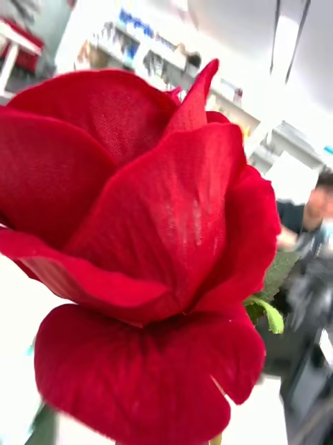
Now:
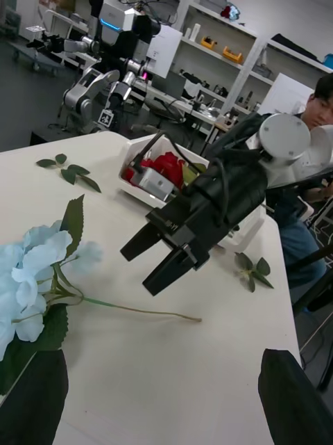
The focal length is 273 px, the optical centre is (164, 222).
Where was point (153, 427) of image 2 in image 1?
out of view
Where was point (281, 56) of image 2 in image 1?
[284, 139]
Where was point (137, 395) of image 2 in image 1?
out of view
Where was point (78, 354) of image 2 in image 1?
out of view
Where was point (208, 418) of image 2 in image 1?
out of view
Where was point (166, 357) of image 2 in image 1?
out of view
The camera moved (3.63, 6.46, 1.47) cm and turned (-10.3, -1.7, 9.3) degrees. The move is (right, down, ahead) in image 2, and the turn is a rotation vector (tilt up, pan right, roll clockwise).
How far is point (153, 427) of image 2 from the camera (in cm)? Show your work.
In image 1: out of view, so can't triangulate
Depth ≈ 28.8 cm
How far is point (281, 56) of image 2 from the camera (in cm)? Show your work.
In image 1: (284, 139)
Lens distortion: small
Without the rotation = (284, 139) rotated by (10.3, 1.7, -9.3) degrees = (284, 59)
Parallax in x = 284 - 281 = 3 px, too small to triangulate
Depth ≈ 481.8 cm
